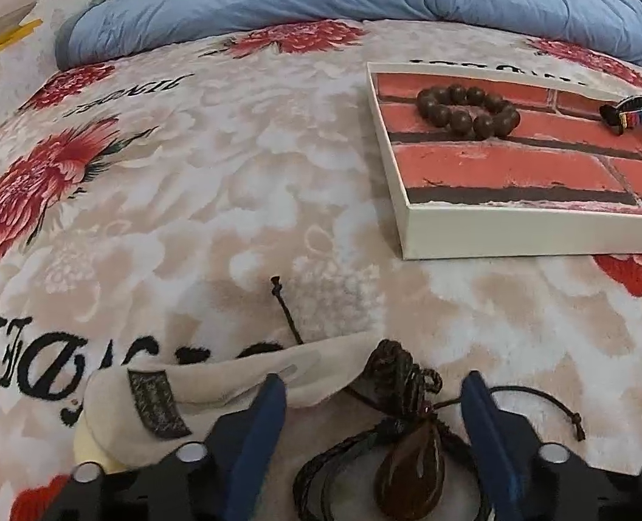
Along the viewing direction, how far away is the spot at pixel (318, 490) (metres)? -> 0.115
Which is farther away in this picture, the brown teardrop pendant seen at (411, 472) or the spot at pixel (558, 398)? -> spot at pixel (558, 398)
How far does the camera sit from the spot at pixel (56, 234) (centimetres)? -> 24.7
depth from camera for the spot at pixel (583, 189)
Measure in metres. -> 0.228
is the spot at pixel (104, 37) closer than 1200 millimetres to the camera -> Yep
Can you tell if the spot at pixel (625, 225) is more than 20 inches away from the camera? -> Nope
